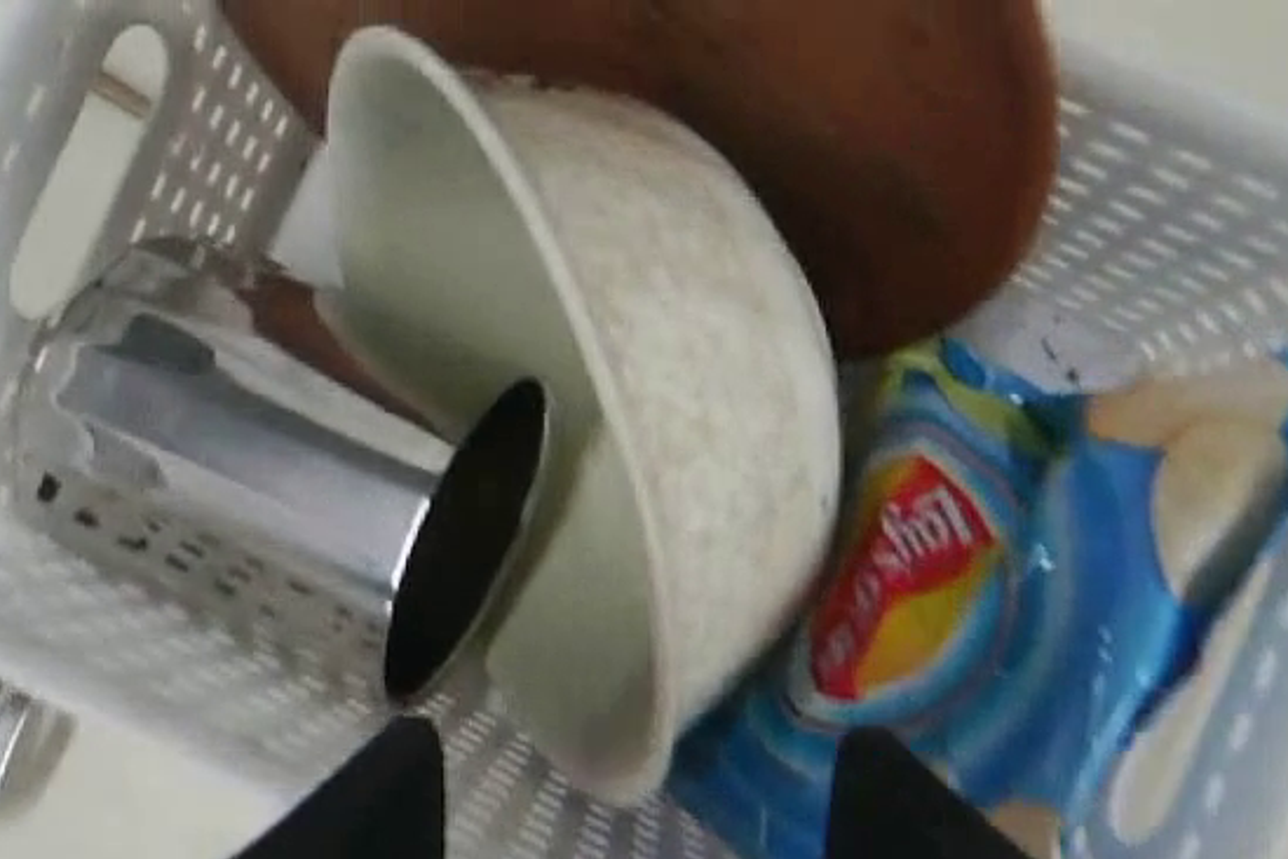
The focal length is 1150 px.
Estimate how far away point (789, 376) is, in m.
0.148
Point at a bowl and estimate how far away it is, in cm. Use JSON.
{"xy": [658, 400], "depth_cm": 13.1}
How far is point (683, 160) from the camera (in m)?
0.149
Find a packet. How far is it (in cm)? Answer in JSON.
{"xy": [986, 611], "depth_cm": 16.4}
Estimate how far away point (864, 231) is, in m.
0.173
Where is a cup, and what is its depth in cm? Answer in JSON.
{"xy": [261, 449], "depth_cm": 18.0}
